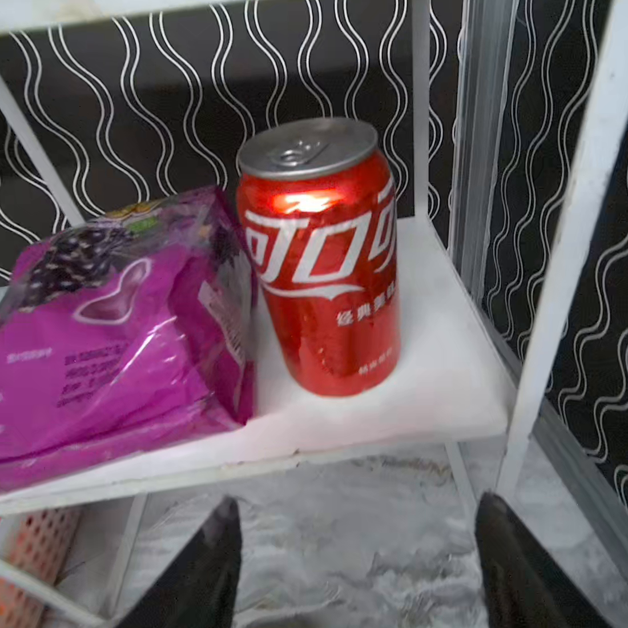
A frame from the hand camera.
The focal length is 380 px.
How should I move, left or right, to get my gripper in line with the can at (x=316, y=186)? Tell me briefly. To center on the can at (x=316, y=186), the arm must translate left.
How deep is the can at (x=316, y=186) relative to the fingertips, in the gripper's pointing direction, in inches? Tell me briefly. The axial distance from the jaws to the can at (x=316, y=186) is 3.0 in.
